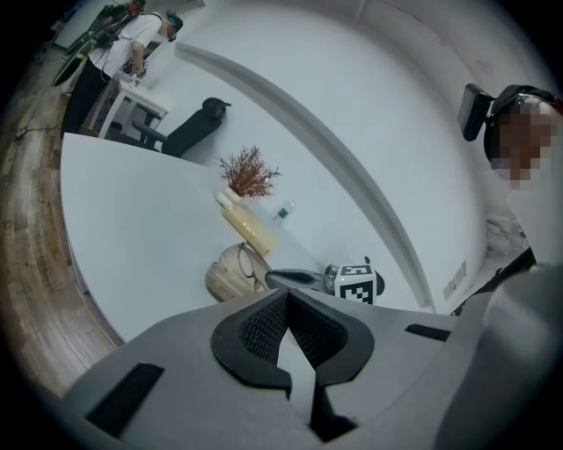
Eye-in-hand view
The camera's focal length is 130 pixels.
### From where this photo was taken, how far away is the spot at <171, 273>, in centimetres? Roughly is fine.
The spot at <171, 273> sits about 18 centimetres away.

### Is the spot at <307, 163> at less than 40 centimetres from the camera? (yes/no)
no

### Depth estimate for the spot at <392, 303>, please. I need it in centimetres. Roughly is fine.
The spot at <392, 303> sits about 115 centimetres away.

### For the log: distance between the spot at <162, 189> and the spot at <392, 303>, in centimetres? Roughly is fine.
208 centimetres or so.

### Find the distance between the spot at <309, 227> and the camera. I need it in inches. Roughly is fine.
It's about 41 inches away.

